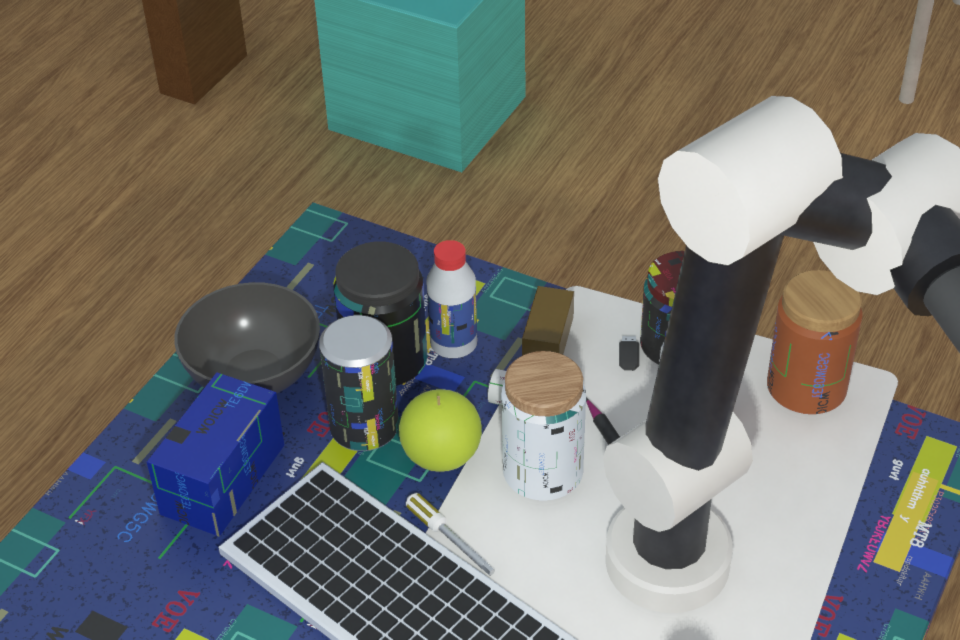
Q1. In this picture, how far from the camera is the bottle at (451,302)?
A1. 157 cm.

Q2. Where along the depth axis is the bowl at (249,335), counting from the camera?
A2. 164 cm.

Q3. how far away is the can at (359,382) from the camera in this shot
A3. 147 cm.

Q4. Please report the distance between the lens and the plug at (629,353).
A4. 161 cm.

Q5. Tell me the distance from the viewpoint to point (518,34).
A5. 305 cm.

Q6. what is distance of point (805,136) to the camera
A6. 106 cm.

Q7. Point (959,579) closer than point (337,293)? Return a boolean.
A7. False

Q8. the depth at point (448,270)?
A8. 155 cm.

